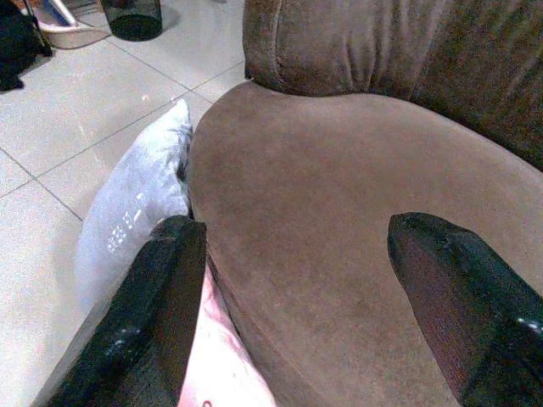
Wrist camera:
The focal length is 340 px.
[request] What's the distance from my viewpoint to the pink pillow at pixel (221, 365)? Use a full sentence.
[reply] Seen from the camera, the pink pillow at pixel (221, 365) lies at a depth of 352 mm.
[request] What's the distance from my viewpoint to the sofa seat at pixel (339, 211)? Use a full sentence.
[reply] Seen from the camera, the sofa seat at pixel (339, 211) lies at a depth of 412 mm.
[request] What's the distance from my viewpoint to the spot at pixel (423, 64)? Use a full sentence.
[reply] Seen from the camera, the spot at pixel (423, 64) lies at a depth of 593 mm.
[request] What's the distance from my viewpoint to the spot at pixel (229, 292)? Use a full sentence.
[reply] Seen from the camera, the spot at pixel (229, 292) lies at a depth of 395 mm.
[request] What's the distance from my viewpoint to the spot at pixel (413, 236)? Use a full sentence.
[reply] Seen from the camera, the spot at pixel (413, 236) lies at a depth of 88 mm.
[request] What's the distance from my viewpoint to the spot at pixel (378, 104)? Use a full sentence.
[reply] Seen from the camera, the spot at pixel (378, 104) lies at a depth of 608 mm.
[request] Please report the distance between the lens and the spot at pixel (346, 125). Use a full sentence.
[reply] From where the picture was taken, the spot at pixel (346, 125) is about 533 mm away.
